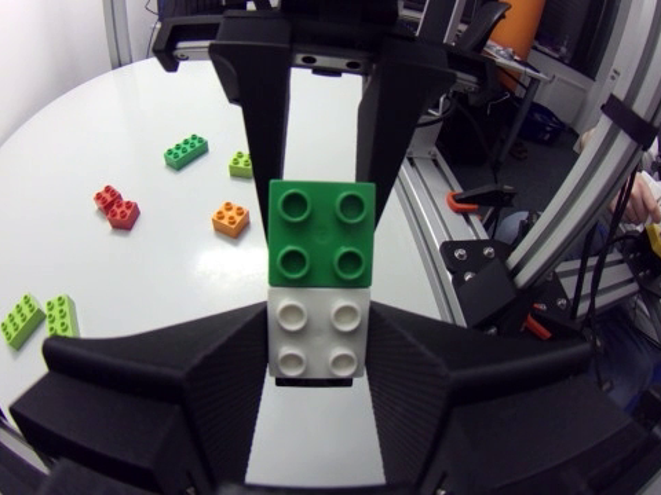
If y counts upward from the bottom of the image, does max(y of the white square plastic duplo brick seen at [318, 316], y of the small orange brick seen at [233, 215]) equal the y of the white square plastic duplo brick seen at [318, 316]?
1: yes
2: no
2: no
If a radar at the camera scanned the scene, which of the small orange brick seen at [233, 215] or the white square plastic duplo brick seen at [318, 316] would give the shorter echo delay?
1: the small orange brick
2: the white square plastic duplo brick
2: the white square plastic duplo brick
If they were matching objects, which would take up fewer pixels in this wrist-camera shot, the small orange brick seen at [233, 215] or the dark green two-by-two plastic brick seen at [321, 212]?
1: the small orange brick
2: the dark green two-by-two plastic brick
1: the small orange brick
